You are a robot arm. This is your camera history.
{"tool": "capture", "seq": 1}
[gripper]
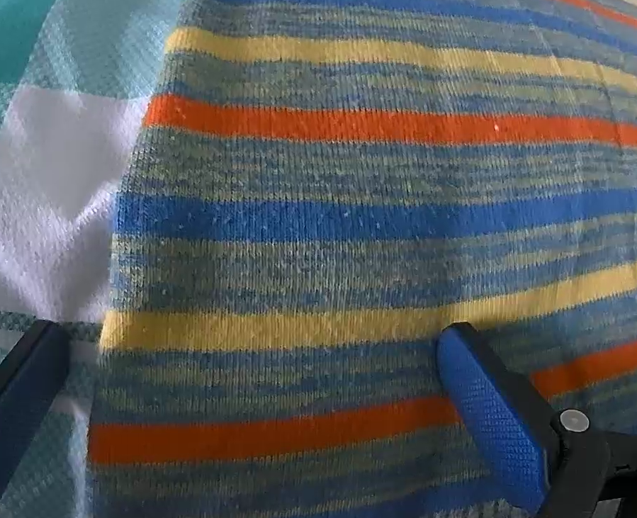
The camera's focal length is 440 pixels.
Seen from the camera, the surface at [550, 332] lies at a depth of 105 millimeters.
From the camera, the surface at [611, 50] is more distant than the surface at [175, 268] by 55 millimeters.
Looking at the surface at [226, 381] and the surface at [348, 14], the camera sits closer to the surface at [226, 381].
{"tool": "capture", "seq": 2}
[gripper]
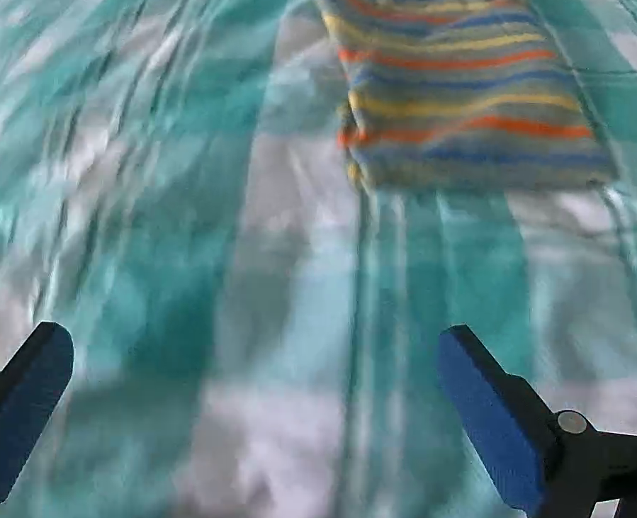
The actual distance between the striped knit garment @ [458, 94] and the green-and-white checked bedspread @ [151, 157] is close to 243 millimeters.
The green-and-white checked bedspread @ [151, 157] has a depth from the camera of 307 millimeters.
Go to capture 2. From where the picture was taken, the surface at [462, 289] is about 248 millimeters away.
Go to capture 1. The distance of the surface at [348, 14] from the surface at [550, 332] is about 115 millimeters.
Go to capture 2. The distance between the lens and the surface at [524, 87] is 308 millimeters.
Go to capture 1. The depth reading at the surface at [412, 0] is 136 millimeters.
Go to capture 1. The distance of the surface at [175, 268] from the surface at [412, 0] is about 124 millimeters.
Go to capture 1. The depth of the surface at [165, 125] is 100 millimeters.
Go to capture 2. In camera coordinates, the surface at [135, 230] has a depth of 273 millimeters.
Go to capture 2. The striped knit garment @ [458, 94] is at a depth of 313 millimeters.
